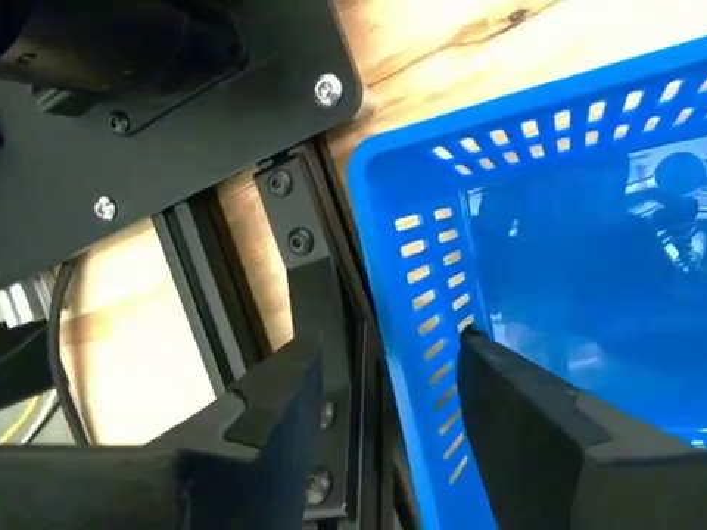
Depth comparison of point (195,109) and point (536,102): the farther is point (195,109).
Ranking point (392,208) and point (656,301) by depth, the farther comes out as point (656,301).
The z-distance from the camera to the dark frame rail seen at (318,295) is 6 inches.
The camera depth at point (373,454) is 6 inches.
The distance between the camera and point (314,170) comes out to 6 inches.
The z-distance from the camera to point (174,49) is 5 inches.
